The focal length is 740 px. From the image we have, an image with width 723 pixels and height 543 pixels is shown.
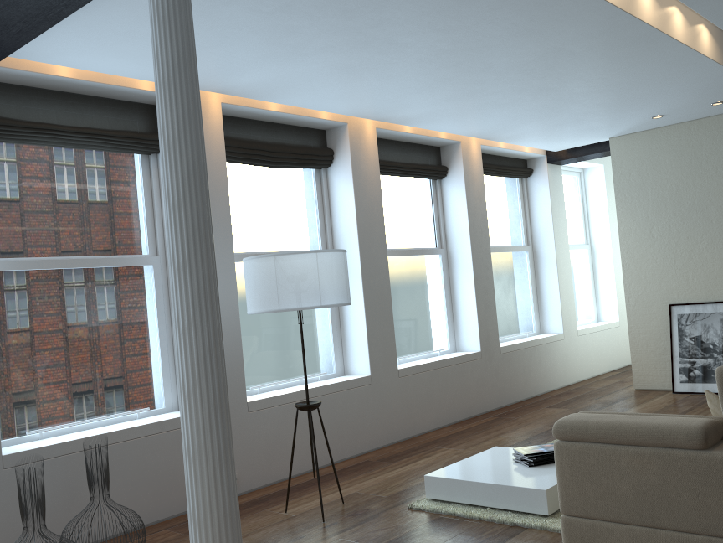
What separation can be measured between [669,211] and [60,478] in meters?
6.84

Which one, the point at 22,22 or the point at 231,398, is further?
the point at 231,398

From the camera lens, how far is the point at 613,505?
3565 mm

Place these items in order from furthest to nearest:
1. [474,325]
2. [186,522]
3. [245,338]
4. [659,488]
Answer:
1. [474,325]
2. [245,338]
3. [186,522]
4. [659,488]

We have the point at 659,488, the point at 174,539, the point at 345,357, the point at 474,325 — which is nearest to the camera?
the point at 659,488

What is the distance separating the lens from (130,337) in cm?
539

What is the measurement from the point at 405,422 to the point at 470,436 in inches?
24.8

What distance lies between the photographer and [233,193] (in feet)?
20.5

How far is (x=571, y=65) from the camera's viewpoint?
5619mm

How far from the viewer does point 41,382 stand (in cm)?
488

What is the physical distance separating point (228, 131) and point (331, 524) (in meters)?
3.27

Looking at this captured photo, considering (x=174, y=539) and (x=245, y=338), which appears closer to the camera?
(x=174, y=539)

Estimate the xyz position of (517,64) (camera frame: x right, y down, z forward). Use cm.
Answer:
(115, -152, 547)

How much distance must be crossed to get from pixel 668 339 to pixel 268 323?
479 cm

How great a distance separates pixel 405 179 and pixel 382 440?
9.27 ft

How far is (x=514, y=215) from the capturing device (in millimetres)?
9668

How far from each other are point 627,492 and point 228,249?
11.1 ft

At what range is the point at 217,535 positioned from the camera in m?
2.56

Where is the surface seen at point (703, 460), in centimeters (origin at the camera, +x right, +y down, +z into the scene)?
(152, 84, 328)

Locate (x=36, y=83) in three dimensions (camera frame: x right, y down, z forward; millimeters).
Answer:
(-2140, -1236, 4905)

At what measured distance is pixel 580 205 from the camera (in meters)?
11.1

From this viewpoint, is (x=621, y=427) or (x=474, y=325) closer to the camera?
(x=621, y=427)

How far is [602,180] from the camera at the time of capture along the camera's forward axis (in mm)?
11016
